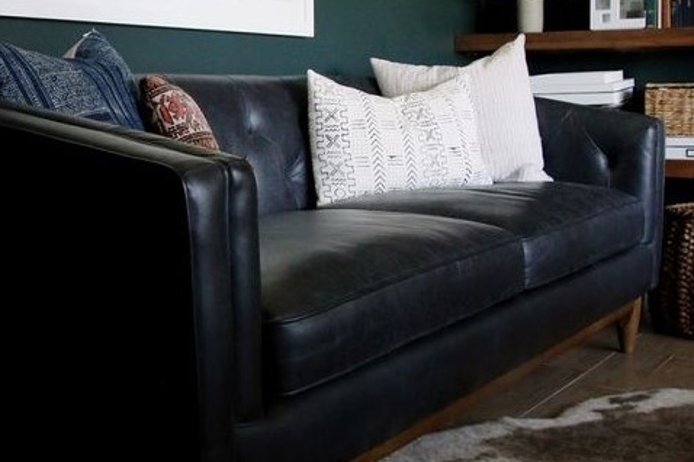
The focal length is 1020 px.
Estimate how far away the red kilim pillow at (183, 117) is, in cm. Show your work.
Edges: (140, 79), (218, 149)
Real span ≈ 22.2 cm
Span in the image = √((218 − 140)² + (149 − 79)²) = 105 px
Depth = focal length × real span / span in the image = 1020 × 22.2 / 105 = 215.7 cm
